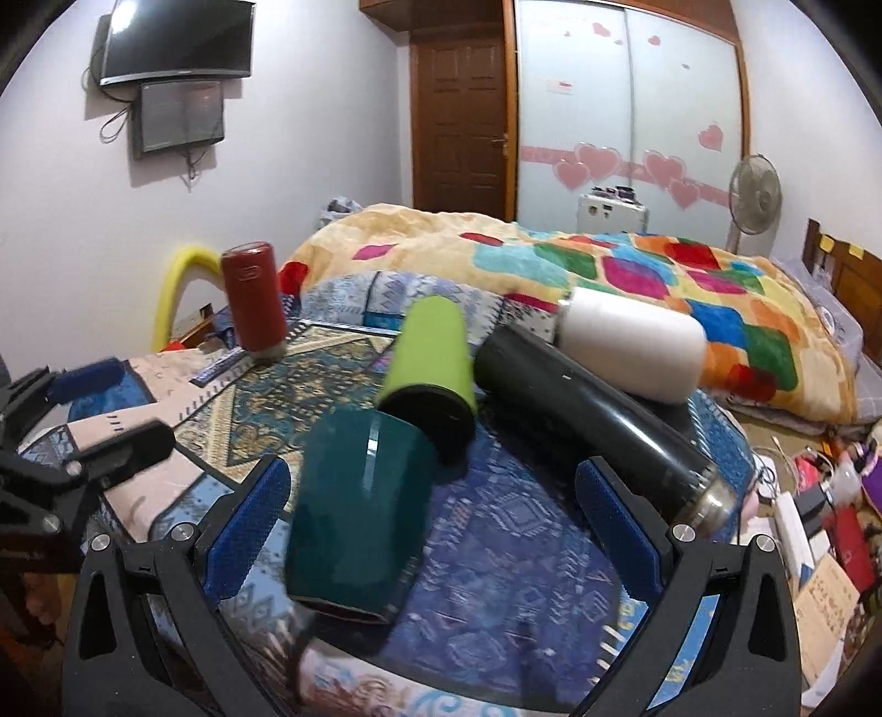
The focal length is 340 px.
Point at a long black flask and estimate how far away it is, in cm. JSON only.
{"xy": [596, 425], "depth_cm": 17.3}
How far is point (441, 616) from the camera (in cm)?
13.3
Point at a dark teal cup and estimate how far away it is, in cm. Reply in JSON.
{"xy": [359, 513], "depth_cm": 12.2}
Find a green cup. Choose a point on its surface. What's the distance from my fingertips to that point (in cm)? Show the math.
Where the fingertips would meet: pixel (434, 460), depth ≈ 12.9 cm
Green cup: pixel (436, 359), depth ≈ 22.1 cm
Ahead = object depth - fingertip depth = 22.1 - 12.9 = 9.2 cm
Right of the fingertips ≈ 0.2 cm
Down from the fingertips ≈ -4.1 cm
Straight-line distance = sqrt(ahead^2 + right^2 + down^2) = sqrt(9.2^2 + 0.2^2 + (-4.1)^2) = 10.1 cm
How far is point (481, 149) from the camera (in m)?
2.244
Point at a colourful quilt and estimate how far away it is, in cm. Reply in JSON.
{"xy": [607, 265], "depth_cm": 65.9}
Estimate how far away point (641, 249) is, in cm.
80.2
